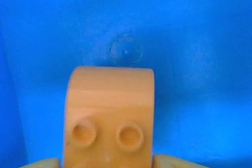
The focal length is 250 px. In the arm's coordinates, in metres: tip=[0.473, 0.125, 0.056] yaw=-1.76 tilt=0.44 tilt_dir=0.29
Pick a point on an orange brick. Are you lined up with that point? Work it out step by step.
Orange brick: at (107, 137)
Going straight down, the gripper lands at: (105, 167)
Offset right in the image ≈ 0.003 m
Offset up in the image ≈ 0.015 m
Image right, in the arm's axes = (cos(yaw), sin(yaw)) = (cos(-1.76), sin(-1.76)) = (-0.188, -0.982)
Image up, in the arm's axes = (-sin(yaw), cos(yaw)) = (0.982, -0.188)
Move = offset right · image right + offset up · image up = 0.003 · (-0.188, -0.982) + 0.015 · (0.982, -0.188) = (0.014, -0.006) m
Goal = tip + move = (0.473, 0.125) + (0.014, -0.006) = (0.487, 0.119) m
Distance to move = √(0.014² + (-0.006)²) = 0.015 m
Lined up (within 0.02 m)? 0.015 < 0.02, so yes
